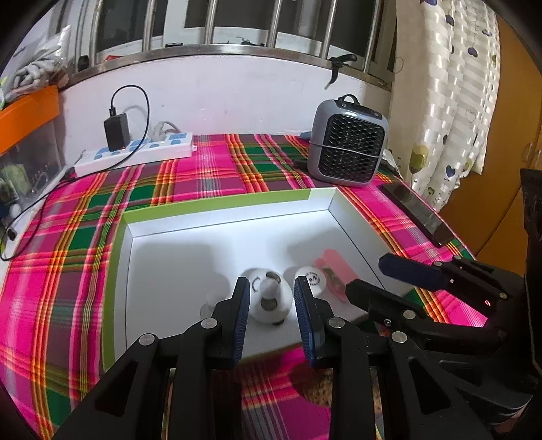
Measured point to point, the surface at (120, 125) and the surface at (161, 98) are 13 centimetres apart.
In camera coordinates, the surface at (120, 125) has a depth of 27 centimetres.
Looking at the surface at (161, 98) and the surface at (201, 354), the one further back is the surface at (161, 98).
